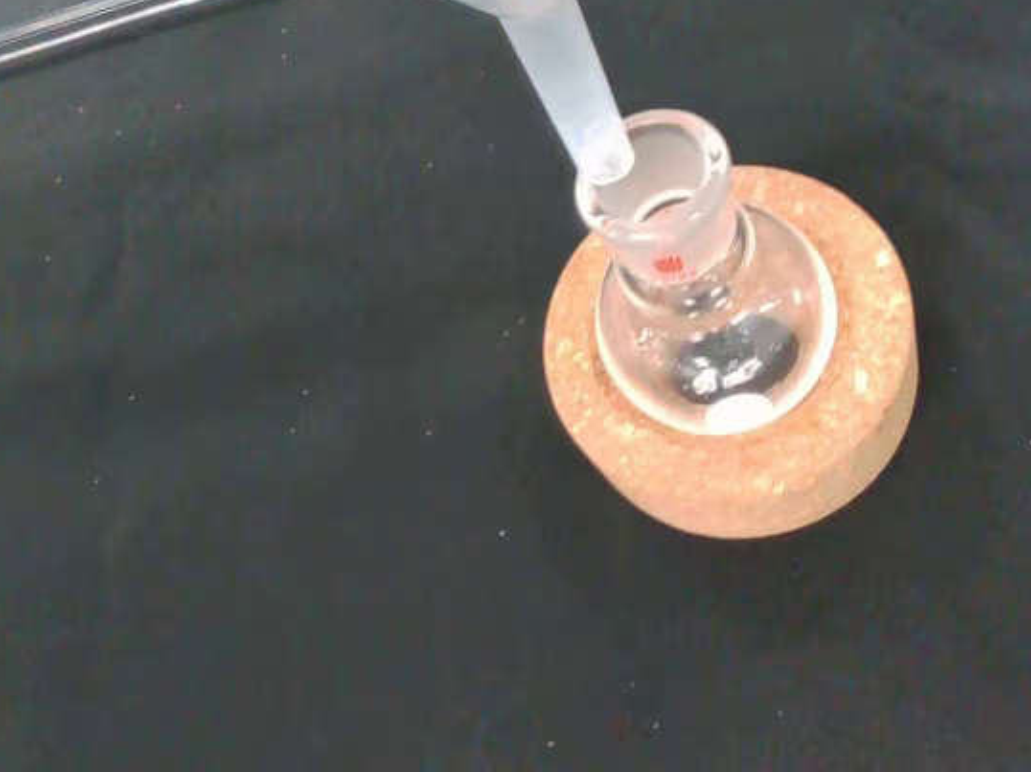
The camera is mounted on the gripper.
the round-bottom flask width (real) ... 45 millimetres.
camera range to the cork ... 231 millimetres.
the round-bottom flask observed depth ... 225 millimetres.
